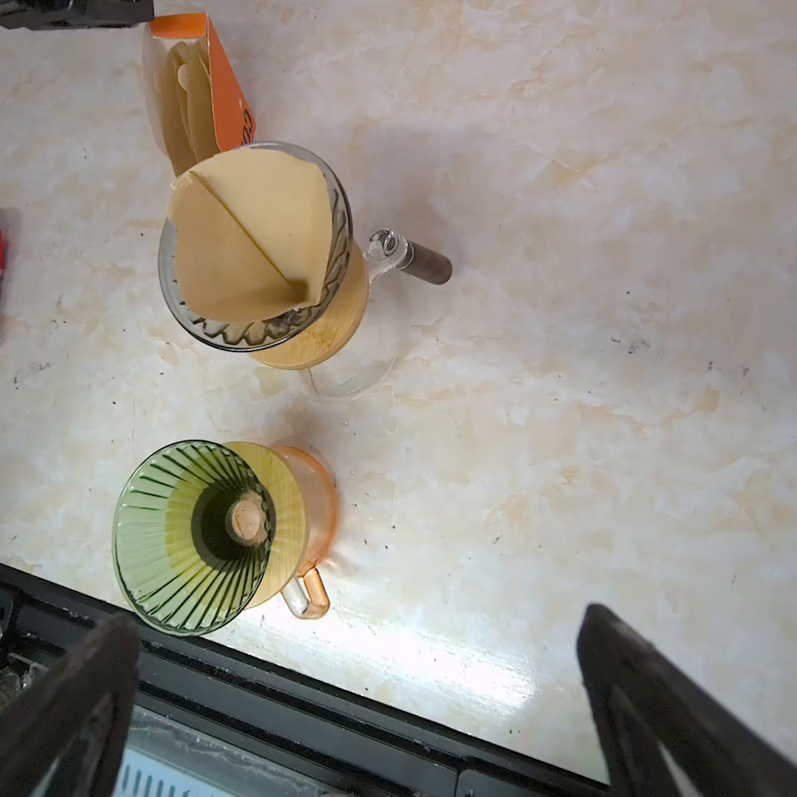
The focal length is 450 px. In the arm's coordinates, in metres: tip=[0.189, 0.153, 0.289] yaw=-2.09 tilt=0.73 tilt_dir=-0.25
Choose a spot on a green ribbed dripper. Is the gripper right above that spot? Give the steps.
Green ribbed dripper: pixel (195, 505)
Where the gripper would land: (433, 528)
Offset right in the image ≈ -0.148 m
Offset up in the image ≈ 0.020 m
Image right, in the arm's axes = (cos(yaw), sin(yaw)) = (cos(-2.09), sin(-2.09)) = (-0.496, -0.868)
Image up, in the arm's axes = (-sin(yaw), cos(yaw)) = (0.868, -0.496)
Move = offset right × image right + offset up × image up = -0.148 × (-0.496, -0.868) + 0.020 × (0.868, -0.496) = (0.091, 0.119) m
New position = tip + move = (0.189, 0.153) + (0.091, 0.119) = (0.280, 0.272) m
Length of the move = √(0.091² + 0.119²) = 0.150 m
Lined up (within 0.02 m)? 0.150 ≥ 0.02, so no
